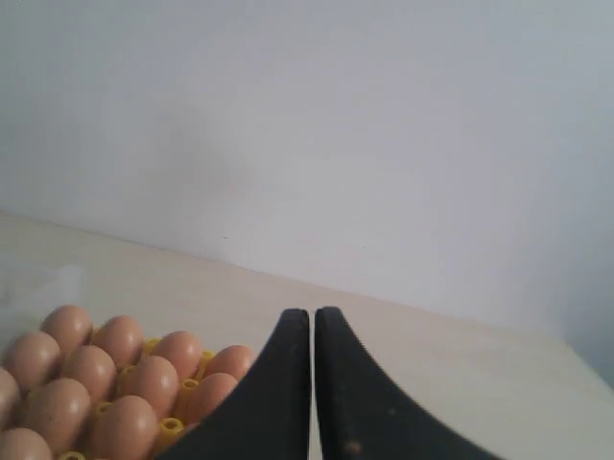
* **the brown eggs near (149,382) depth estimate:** 34.8 centimeters
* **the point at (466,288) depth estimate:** 71.0 centimeters
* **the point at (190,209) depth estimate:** 70.3 centimeters
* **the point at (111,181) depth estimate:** 69.8 centimeters
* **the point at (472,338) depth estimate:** 67.9 centimeters
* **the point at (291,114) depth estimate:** 64.7 centimeters
